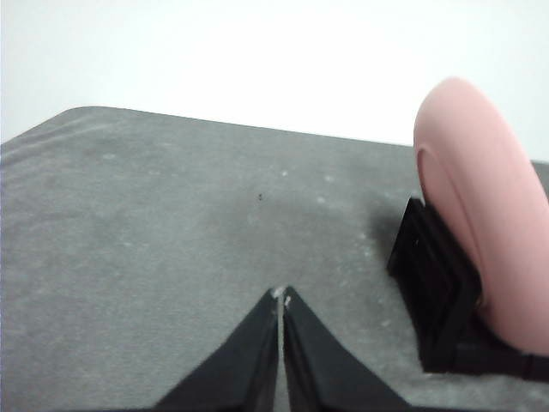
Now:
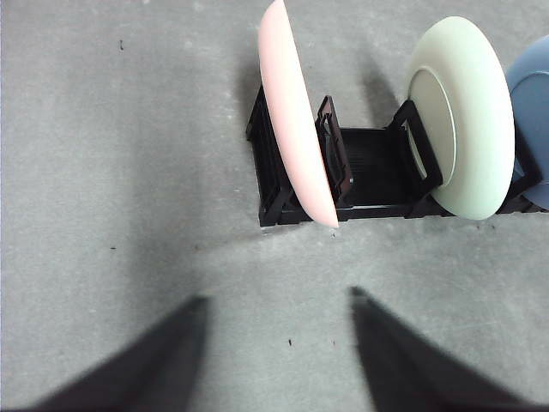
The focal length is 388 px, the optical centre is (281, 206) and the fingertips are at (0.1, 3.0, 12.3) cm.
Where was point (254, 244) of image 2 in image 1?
[420, 392]
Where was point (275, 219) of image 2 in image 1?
[447, 360]
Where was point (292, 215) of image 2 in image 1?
[472, 355]
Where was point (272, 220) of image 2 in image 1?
[442, 360]
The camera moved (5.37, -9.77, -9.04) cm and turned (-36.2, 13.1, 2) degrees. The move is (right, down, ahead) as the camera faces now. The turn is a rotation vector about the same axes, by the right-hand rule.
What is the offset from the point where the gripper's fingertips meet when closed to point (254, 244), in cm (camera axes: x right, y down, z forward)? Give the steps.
In image 1: (420, 392)
Lens distortion: small
Without the rotation = (420, 392) rotated by (36.2, -13.1, -2) degrees = (318, 127)
Shift in y = 127 - 244 = -117 px
Pixels from centre = 127 - 206 = -79 px
Depth = (focal length · move down - pixels from centre · move ahead) / shift = (388 · (-9.77) - (-79) · (-9.04)) / (-117) = (-3790.76 - 714.16) / (-117) = -4504.92 / (-117) = 38.5 cm
Right of the camera = (x - centre x) · depth / focal length = (254 - 281) · 38.5 / 388 = -2.7 cm
Down from the camera = (y - centre y) · depth / focal length = (244 - 206) · 38.5 / 388 = 3.8 cm
From the fingertips = (right, down, depth) - fingertips = (-2.7, 3.8, 38.5) - (0.1, 3.0, 12.3) = (-2.8, 0.8, 26.2) cm
Between the fingers? no
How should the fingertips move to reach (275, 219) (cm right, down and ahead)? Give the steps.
In image 1: (447, 360)
Lens distortion: small
Without the rotation = (447, 360) rotated by (36.2, -13.1, -2) degrees = (344, 99)
Shift in y = 99 - 219 = -120 px
Pixels from centre = 99 - 206 = -107 px
Depth = (focal length · move down - pixels from centre · move ahead) / shift = (388 · (-9.77) - (-107) · (-9.04)) / (-120) = (-3790.76 - 967.28) / (-120) = -4758.04 / (-120) = 39.7 cm
Right of the camera = (x - centre x) · depth / focal length = (275 - 281) · 39.7 / 388 = -0.6 cm
Down from the camera = (y - centre y) · depth / focal length = (219 - 206) · 39.7 / 388 = 1.3 cm
From the fingertips = (right, down, depth) - fingertips = (-0.6, 1.3, 39.7) - (0.1, 3.0, 12.3) = (-0.7, -1.7, 27.4) cm
Between the fingers? no
